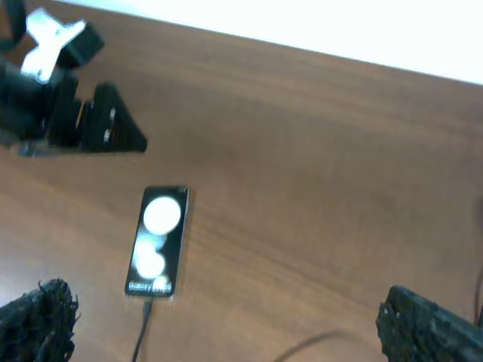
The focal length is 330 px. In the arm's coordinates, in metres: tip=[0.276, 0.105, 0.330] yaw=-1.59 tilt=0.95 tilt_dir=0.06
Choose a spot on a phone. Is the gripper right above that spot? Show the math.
Phone: at (154, 267)
Where the gripper would land: (265, 348)
Gap right in the image ≈ -0.149 m
Gap up in the image ≈ 0.100 m
Image right, in the arm's axes = (cos(yaw), sin(yaw)) = (cos(-1.59), sin(-1.59)) = (-0.019, -1.000)
Image up, in the arm's axes = (-sin(yaw), cos(yaw)) = (1.000, -0.019)
Move = gap right * image right + gap up * image up = -0.149 * (-0.019, -1.000) + 0.100 * (1.000, -0.019) = (0.103, 0.147) m
Goal = tip + move = (0.276, 0.105) + (0.103, 0.147) = (0.379, 0.252) m
Length of the move = sqrt(0.103^2 + 0.147^2) = 0.179 m
Lined up (within 0.02 m)? 0.179 >= 0.02, so no
